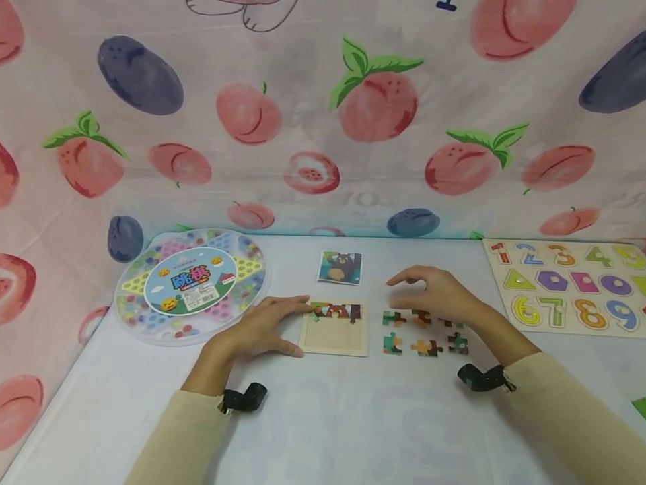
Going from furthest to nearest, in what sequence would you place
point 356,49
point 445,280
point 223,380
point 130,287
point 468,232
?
point 468,232 > point 130,287 > point 445,280 > point 223,380 > point 356,49

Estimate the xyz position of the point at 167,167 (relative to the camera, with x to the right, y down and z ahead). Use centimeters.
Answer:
(-26.9, -14.3, 56.0)

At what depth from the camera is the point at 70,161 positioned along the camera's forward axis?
505 millimetres

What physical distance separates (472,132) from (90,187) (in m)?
0.612

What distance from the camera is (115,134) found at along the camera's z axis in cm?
51.1

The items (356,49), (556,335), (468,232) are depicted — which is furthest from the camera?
(468,232)

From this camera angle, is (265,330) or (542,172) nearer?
(265,330)

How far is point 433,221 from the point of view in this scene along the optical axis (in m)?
0.631

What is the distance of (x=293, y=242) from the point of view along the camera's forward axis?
27.26 inches

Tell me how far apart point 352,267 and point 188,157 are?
0.362m

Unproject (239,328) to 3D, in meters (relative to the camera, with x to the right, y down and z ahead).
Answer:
(-0.114, 0.132, 0.443)

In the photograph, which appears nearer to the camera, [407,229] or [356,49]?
[356,49]

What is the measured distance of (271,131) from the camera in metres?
0.481

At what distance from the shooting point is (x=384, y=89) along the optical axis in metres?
0.422

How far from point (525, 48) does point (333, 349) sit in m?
0.508

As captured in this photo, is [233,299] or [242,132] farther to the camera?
[233,299]

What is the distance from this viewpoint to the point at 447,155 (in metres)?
0.496

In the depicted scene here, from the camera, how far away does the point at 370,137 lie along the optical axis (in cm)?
48.1

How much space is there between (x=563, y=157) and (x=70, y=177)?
2.495 feet

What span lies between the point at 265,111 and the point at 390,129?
7.12 inches

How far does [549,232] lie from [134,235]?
2.707ft

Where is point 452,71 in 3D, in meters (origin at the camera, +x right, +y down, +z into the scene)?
(0.160, -0.234, 0.398)

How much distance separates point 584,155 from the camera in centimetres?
48.8
